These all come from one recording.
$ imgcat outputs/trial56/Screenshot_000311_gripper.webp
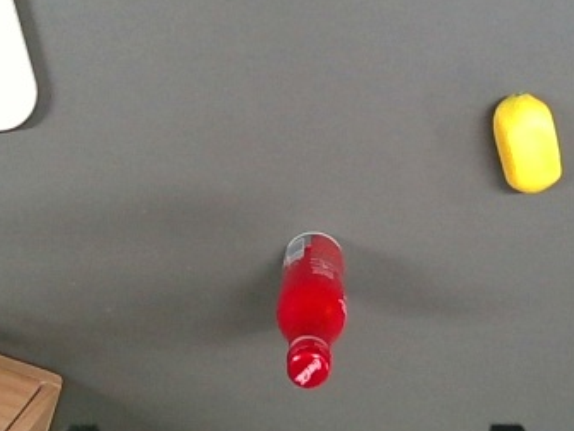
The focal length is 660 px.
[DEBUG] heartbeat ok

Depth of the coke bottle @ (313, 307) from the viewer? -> 0.460 m.
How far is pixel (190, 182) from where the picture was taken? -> 0.575 m.
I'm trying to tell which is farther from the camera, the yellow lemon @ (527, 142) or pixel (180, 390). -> Pixel (180, 390).
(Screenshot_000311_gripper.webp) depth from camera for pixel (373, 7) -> 0.521 m.
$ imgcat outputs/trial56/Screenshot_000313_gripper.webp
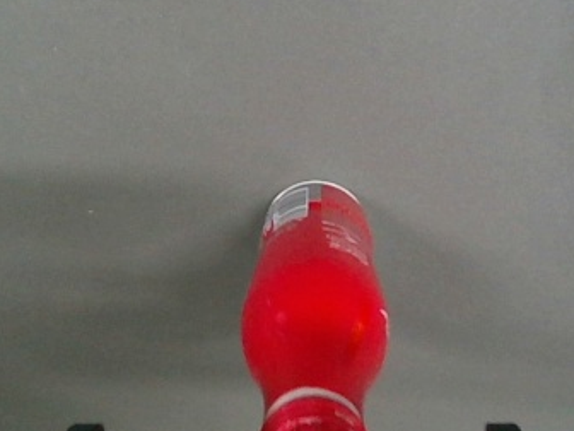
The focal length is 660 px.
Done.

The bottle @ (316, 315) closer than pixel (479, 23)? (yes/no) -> Yes.
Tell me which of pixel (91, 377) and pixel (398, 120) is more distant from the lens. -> Pixel (91, 377).
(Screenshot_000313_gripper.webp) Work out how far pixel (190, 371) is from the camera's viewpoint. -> 0.360 m.
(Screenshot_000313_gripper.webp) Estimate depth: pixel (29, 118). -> 0.322 m.
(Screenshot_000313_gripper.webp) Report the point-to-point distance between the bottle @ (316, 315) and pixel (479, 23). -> 0.173 m.
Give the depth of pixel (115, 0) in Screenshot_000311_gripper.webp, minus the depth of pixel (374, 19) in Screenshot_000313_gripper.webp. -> 0.230 m.
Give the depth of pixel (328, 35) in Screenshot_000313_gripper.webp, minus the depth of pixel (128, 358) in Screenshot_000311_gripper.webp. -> -0.328 m.
